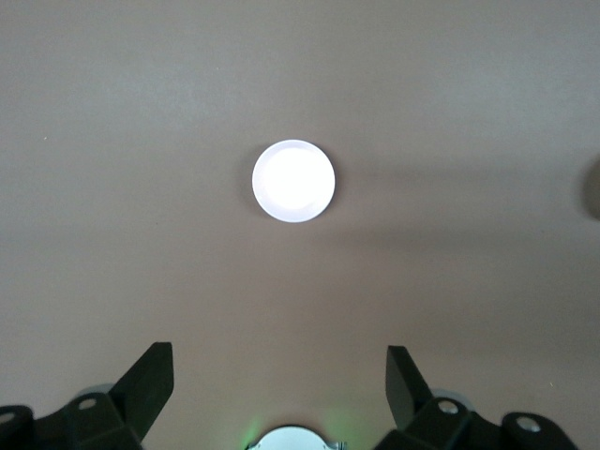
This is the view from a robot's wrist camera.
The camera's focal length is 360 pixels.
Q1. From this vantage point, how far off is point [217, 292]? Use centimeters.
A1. Approximately 61.6 cm.

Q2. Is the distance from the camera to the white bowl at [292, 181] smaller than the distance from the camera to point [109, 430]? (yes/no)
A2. No.

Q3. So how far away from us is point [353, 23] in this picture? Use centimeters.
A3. About 51.3 cm.

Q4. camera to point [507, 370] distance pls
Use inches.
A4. I'd say 25.7 in.

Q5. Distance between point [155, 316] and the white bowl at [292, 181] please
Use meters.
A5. About 0.336 m apart.

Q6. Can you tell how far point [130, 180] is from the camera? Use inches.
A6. It's roughly 22.4 in from the lens.

